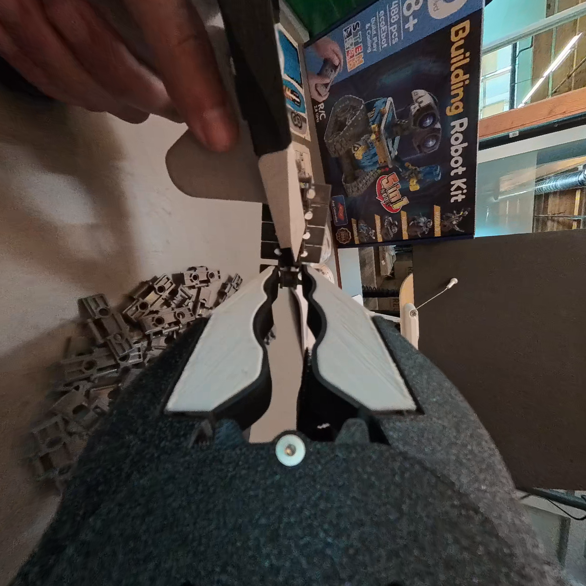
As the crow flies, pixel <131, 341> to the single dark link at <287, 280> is 3.9 inches.
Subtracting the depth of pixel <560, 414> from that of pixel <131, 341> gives -10.7 inches.
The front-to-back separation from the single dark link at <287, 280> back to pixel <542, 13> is 94.0 inches.
